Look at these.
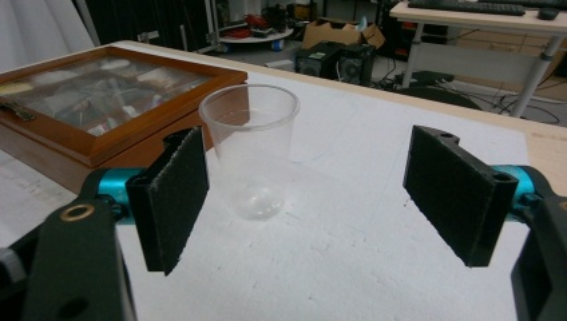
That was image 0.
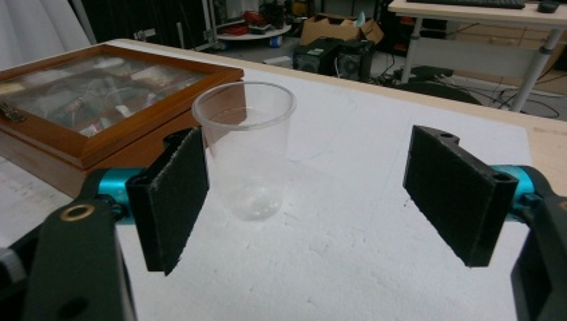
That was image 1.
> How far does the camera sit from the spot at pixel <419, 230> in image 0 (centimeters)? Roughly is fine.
About 23 centimetres.
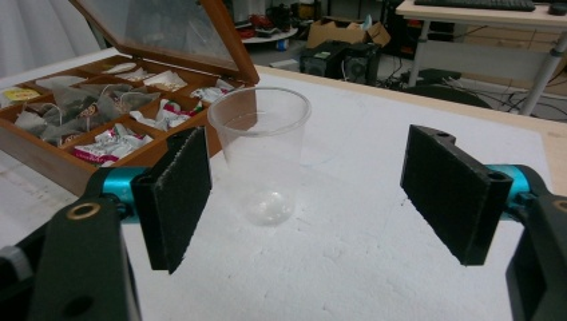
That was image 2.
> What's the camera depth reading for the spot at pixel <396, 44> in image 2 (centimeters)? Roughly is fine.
It's about 272 centimetres away.
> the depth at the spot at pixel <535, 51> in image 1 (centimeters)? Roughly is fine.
140 centimetres, roughly.
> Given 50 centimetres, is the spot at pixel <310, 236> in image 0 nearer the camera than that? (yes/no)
Yes
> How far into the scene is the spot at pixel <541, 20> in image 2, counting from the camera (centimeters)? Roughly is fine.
100 centimetres, roughly.
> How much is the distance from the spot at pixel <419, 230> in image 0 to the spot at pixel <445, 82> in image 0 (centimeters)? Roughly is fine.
My estimate is 242 centimetres.
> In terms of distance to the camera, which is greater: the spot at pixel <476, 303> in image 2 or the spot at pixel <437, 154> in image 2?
The spot at pixel <476, 303> in image 2 is deeper.
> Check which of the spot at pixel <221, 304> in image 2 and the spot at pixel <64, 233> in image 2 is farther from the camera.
Looks like the spot at pixel <221, 304> in image 2.
